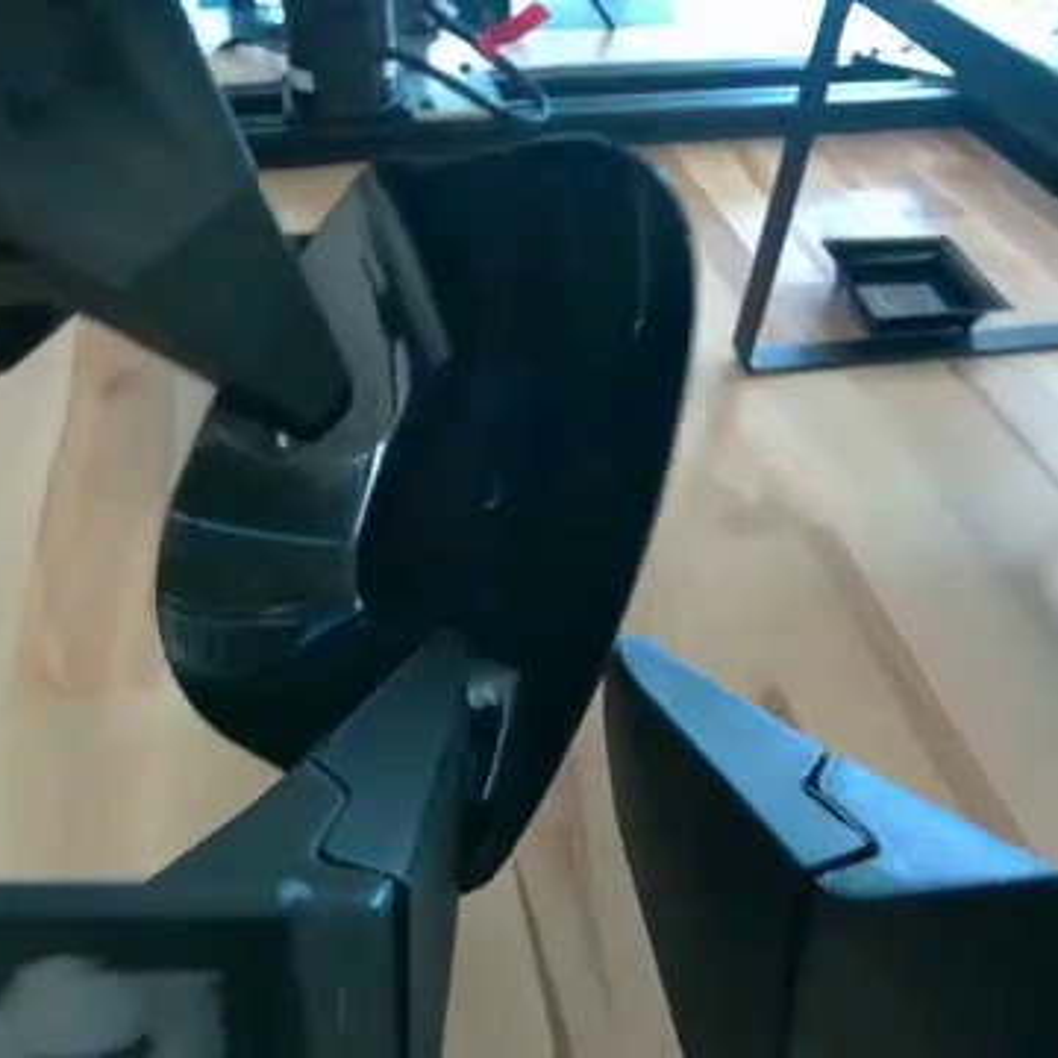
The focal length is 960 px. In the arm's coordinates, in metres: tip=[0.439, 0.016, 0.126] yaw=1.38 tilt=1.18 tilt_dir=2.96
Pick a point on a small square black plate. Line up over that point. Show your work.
Small square black plate: at (912, 280)
Spot straight below the gripper: (558, 686)
Gap right in the picture ≈ 0.187 m
Gap up in the picture ≈ 0.324 m
Picture right, in the arm's axes = (cos(yaw), sin(yaw)) = (cos(1.38), sin(1.38)) = (0.190, 0.982)
Picture up, in the arm's axes = (-sin(yaw), cos(yaw)) = (-0.982, 0.190)
Move = gap right × picture right + gap up × picture up = 0.187 × (0.190, 0.982) + 0.324 × (-0.982, 0.190) = (-0.283, 0.245) m
Goal = tip + move = (0.439, 0.016) + (-0.283, 0.245) = (0.156, 0.261) m
Length of the move = √((-0.283)² + 0.245²) = 0.374 m
Lined up to begin with (within 0.02 m)? 0.374 ≥ 0.02, so no
